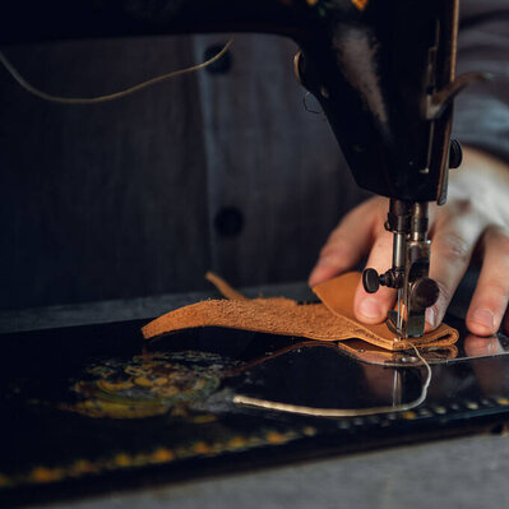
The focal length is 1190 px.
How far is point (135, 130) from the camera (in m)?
0.739
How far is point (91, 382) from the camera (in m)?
0.491
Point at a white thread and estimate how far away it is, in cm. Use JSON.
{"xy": [339, 412], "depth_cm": 46.9}
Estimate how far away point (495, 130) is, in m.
0.721
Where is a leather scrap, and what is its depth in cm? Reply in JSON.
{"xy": [292, 317], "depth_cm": 56.5}
